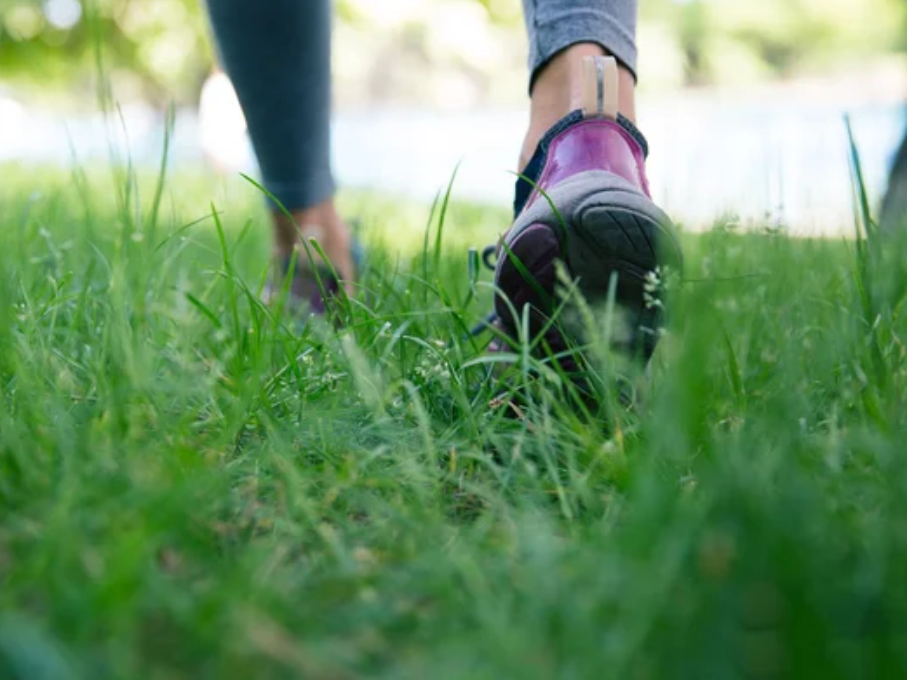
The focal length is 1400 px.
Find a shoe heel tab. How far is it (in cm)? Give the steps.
Pixel: (599, 86)
Edge pixels: (597, 56), (601, 115)
Size in pixels = √((601 − 597)² + (115 − 56)²) = 59 px
True size ≈ 3.2 cm
Depth = focal length × true size / size in pixels = 1400 × 3.2 / 59 = 75.9 cm
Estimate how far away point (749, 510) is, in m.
0.492
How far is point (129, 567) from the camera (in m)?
0.500
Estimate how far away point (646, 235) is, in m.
0.690
